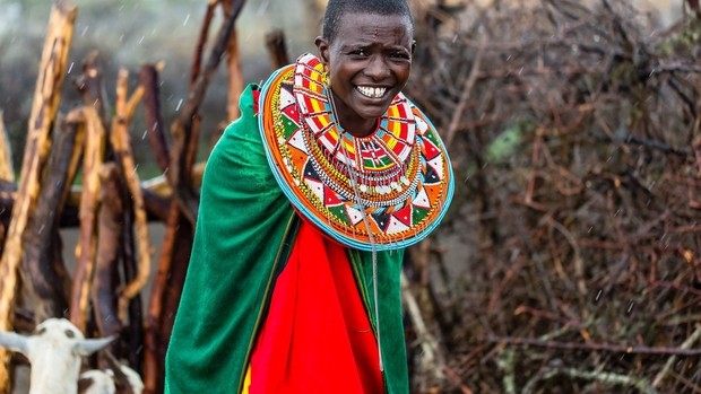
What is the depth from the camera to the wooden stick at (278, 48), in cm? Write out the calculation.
Edge pixels: (273, 29), (279, 67)
Physical span parallel to the image plane ≈ 17.6 cm
Apparent span = sqrt((279 - 273)^2 + (67 - 29)^2) = 38 px
Focal length ≈ 2160 px
Depth = focal length * physical span / apparent span = 2160 * 17.6 / 38 = 1000.4 cm
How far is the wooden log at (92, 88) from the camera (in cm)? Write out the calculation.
Edge pixels: (95, 50), (105, 127)
Physical span parallel to the image plane ≈ 35.9 cm
Apparent span = sqrt((105 - 95)^2 + (127 - 50)^2) = 78 px
Depth = focal length * physical span / apparent span = 2160 * 35.9 / 78 = 994.2 cm
